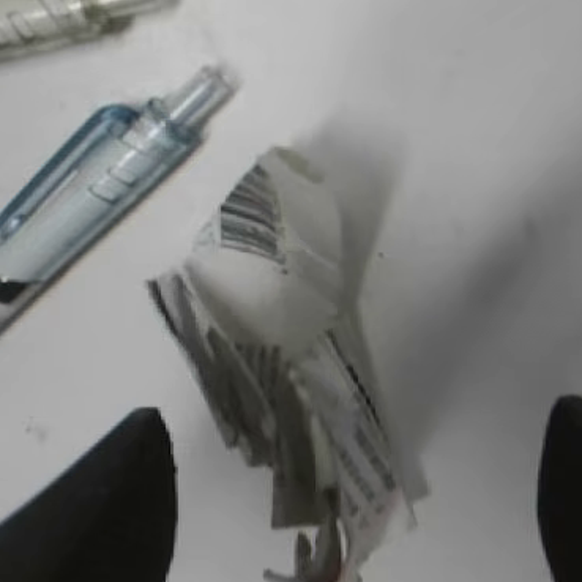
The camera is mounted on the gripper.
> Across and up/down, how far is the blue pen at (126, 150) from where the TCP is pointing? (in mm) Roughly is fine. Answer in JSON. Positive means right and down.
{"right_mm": -41, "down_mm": -40}
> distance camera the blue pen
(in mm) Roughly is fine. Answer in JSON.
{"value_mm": 140}
